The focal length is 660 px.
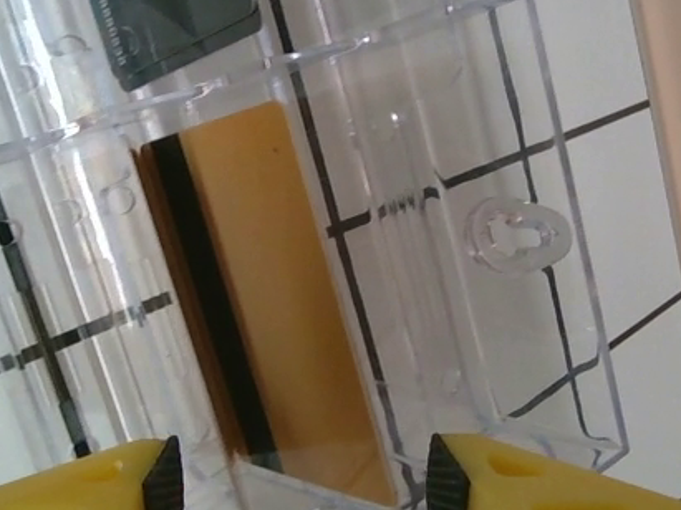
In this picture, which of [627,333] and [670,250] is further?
[670,250]

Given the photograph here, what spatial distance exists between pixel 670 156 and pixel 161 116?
0.899 feet

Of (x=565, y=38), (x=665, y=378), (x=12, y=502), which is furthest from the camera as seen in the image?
(x=665, y=378)

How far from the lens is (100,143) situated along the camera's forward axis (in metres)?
0.17

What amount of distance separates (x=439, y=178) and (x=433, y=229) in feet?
0.06

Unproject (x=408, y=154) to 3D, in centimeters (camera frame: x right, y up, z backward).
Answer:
(2.4, 3.6, -23.6)

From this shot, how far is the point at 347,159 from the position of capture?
8.69 inches

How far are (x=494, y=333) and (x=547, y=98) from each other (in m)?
0.10

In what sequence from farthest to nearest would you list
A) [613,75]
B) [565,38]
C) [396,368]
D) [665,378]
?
[665,378], [613,75], [565,38], [396,368]

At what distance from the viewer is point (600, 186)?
1.001 feet

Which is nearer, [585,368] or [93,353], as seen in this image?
[93,353]

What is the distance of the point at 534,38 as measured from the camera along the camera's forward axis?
0.28 m

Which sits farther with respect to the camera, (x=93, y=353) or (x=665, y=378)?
(x=665, y=378)

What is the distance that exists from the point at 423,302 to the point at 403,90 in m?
0.08

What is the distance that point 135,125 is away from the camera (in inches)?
6.85

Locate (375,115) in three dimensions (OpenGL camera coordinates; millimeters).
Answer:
(12, 49, -227)

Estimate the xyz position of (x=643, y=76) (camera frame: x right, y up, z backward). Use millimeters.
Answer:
(147, 87, -325)

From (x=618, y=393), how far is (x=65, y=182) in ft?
0.86

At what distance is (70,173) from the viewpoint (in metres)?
0.17

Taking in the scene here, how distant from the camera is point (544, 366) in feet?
0.93

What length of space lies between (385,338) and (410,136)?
0.07 m

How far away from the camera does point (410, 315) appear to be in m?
0.24

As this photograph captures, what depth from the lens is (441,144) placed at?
0.25 meters
